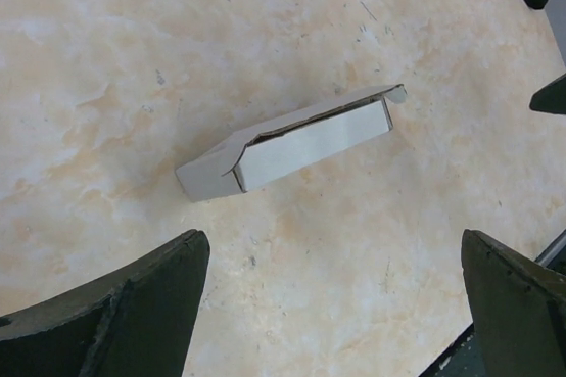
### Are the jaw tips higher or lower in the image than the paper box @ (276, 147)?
Lower

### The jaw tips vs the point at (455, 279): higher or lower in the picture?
Higher

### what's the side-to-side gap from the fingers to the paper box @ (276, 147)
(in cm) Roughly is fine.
Left: 3 cm

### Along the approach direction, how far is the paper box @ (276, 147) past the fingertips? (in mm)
About 100 mm

